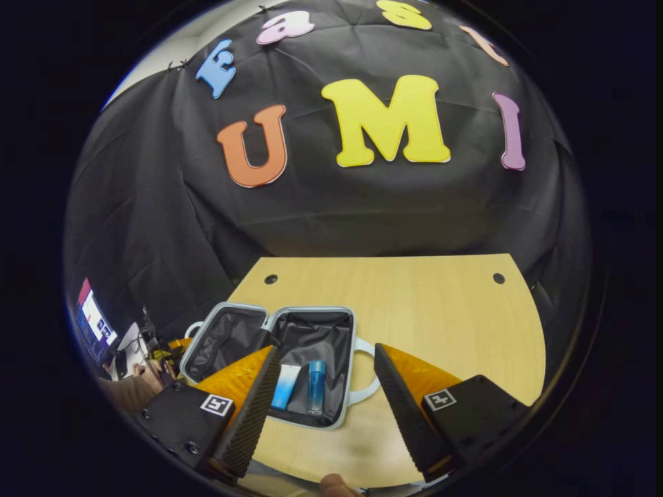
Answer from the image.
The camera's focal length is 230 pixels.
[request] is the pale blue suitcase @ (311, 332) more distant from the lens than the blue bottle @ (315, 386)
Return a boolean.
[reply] True
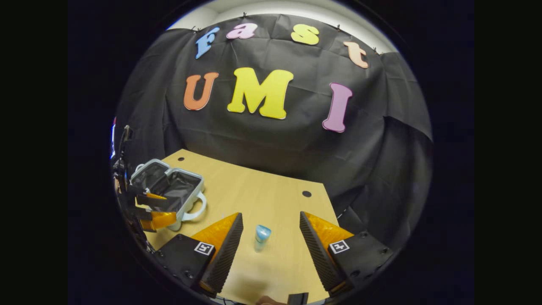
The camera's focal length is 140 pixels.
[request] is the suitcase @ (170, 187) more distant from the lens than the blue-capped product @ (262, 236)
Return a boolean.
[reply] True
